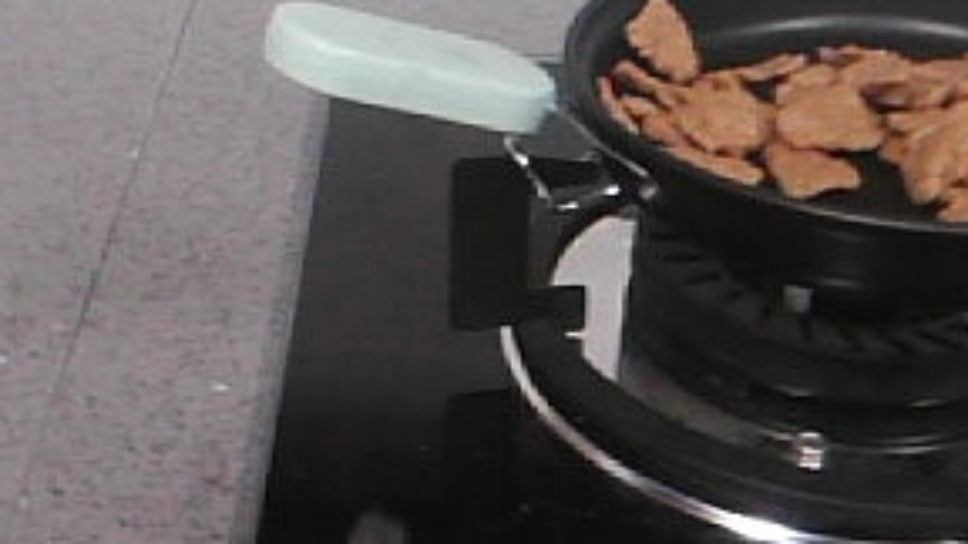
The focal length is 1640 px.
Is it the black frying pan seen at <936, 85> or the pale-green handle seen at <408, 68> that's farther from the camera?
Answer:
The black frying pan.
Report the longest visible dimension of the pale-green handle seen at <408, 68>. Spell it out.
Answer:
Sixty-three millimetres.
